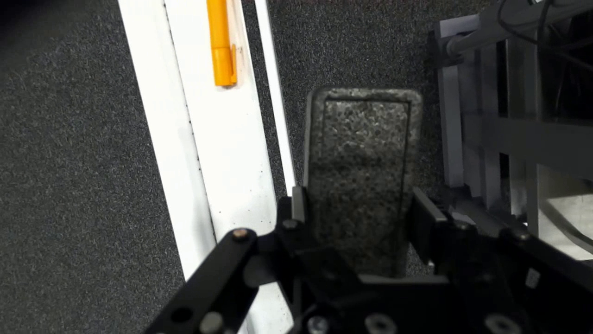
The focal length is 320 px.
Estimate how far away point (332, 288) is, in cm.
8.6
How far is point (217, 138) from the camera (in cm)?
28.6
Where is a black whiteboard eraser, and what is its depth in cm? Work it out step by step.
Position in the image: (363, 162)
Endpoints: (303, 174), (413, 184)
Size in pixels = sqrt((413 - 303)^2 + (184 - 174)^2) = 110 px
Physical size ≈ 5.3 cm
Depth = focal length * physical size / size in pixels = 320 * 5.3 / 110 = 15.4 cm
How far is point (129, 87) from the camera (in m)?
1.091
